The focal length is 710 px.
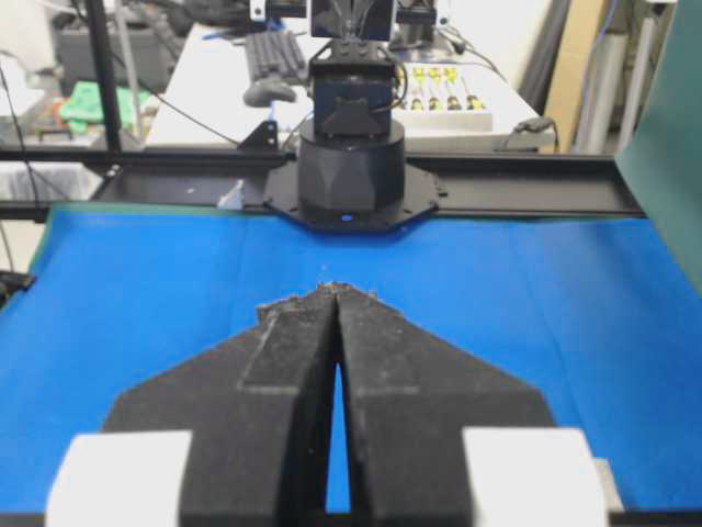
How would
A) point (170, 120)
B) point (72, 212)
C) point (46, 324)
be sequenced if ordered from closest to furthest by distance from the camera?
1. point (46, 324)
2. point (72, 212)
3. point (170, 120)

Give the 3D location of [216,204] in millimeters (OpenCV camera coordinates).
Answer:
(-153, -81, 839)

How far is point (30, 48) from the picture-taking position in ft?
8.961

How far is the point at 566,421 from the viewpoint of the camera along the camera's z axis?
55.2 centimetres

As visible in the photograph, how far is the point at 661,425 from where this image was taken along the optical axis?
0.552 metres

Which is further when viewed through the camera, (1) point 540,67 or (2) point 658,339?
(1) point 540,67

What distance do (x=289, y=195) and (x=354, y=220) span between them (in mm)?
91

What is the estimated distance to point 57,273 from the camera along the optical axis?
0.695m

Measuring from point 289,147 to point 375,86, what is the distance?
0.284 m

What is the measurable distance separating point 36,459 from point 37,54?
263.7 centimetres

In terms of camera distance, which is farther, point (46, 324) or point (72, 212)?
point (72, 212)

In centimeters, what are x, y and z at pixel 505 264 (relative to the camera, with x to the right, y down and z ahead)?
(16.7, -1.0, 75.2)

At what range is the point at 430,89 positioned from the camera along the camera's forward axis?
1280mm

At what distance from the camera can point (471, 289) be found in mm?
706

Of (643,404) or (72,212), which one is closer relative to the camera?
(643,404)

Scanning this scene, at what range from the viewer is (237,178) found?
35.71 inches

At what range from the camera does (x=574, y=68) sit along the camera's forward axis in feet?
8.906

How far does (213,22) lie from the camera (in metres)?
1.642

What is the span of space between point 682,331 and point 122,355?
1.655 ft

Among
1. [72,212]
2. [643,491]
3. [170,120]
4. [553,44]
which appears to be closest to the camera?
[643,491]

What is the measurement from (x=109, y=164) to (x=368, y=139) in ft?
1.213

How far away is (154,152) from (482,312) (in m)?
0.501

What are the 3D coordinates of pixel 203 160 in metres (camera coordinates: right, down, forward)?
(-0.187, -0.147, 0.931)
